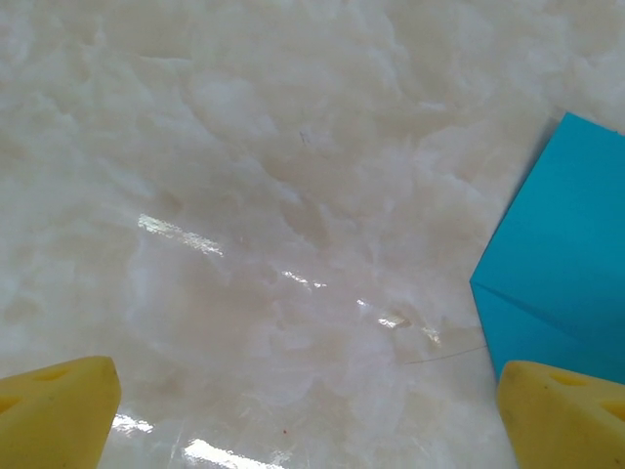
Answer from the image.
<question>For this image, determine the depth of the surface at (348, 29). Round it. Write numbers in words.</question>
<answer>Nineteen centimetres.</answer>
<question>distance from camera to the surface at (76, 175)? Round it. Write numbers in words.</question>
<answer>Seventeen centimetres.</answer>
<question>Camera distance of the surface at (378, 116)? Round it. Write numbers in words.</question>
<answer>Nineteen centimetres.</answer>
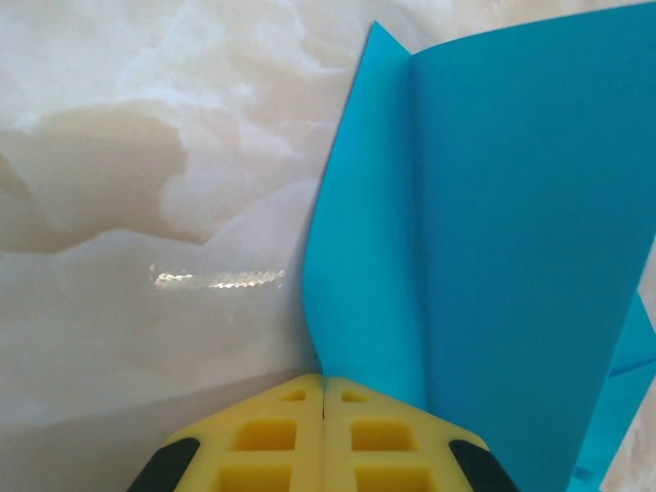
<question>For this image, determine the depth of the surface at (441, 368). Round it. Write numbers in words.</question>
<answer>Eleven centimetres.</answer>
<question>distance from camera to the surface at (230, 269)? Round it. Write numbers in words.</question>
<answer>Nine centimetres.</answer>
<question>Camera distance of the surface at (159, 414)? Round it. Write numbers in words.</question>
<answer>Eight centimetres.</answer>
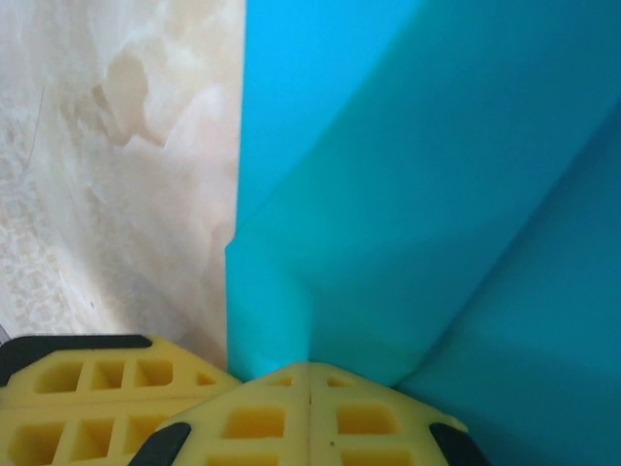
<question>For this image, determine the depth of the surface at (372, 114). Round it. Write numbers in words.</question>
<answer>Seven centimetres.</answer>
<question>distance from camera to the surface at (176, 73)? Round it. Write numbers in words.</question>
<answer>Ten centimetres.</answer>
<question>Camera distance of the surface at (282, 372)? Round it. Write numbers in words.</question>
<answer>Eight centimetres.</answer>
